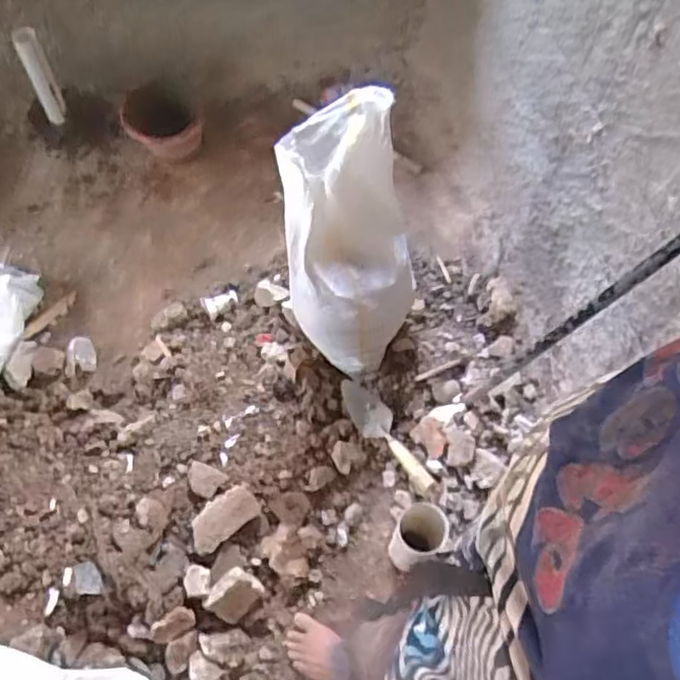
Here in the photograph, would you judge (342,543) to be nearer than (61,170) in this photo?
Yes

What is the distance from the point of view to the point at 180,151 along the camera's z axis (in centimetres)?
163.9

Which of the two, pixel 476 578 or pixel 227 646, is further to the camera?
pixel 227 646

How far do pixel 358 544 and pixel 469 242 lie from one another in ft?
2.633

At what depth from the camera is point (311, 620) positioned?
1238 millimetres

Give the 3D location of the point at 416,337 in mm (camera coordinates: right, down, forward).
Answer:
(185, -6, 1497)

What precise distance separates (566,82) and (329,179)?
0.471 metres

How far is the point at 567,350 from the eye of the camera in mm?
1388

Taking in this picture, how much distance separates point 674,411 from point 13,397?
55.97 inches

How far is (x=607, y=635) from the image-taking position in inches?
8.68

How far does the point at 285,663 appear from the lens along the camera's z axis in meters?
1.198

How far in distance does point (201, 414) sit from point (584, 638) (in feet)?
3.958

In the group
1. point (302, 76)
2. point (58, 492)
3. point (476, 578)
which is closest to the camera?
point (476, 578)

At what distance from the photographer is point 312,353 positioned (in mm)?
1458

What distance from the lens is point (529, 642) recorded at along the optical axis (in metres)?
0.329

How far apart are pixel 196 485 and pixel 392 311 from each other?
547 mm

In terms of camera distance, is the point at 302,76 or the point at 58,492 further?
the point at 302,76

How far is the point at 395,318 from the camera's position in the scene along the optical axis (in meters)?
1.357

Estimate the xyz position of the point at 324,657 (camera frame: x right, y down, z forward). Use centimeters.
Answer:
(-3.0, 60.7, 118.8)

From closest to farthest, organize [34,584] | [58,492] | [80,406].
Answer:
[34,584], [58,492], [80,406]

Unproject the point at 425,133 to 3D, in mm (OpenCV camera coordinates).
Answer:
(236, -569, 1708)

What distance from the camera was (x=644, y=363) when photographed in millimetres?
366

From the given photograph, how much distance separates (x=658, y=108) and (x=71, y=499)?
1252 millimetres
